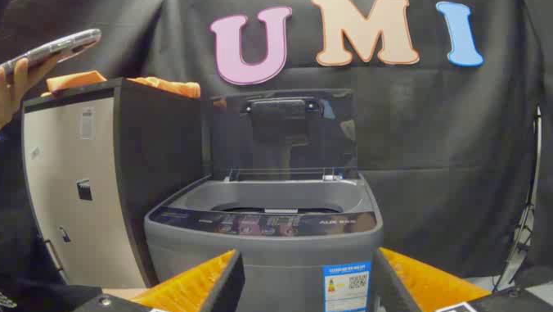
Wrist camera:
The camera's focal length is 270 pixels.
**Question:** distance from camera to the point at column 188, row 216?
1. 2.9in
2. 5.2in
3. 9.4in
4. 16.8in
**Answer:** 4.

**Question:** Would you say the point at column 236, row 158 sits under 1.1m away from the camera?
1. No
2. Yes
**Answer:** 2.

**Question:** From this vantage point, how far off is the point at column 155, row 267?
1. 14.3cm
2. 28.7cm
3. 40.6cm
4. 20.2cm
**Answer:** 3.

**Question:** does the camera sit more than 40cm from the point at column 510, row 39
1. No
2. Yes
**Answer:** 2.

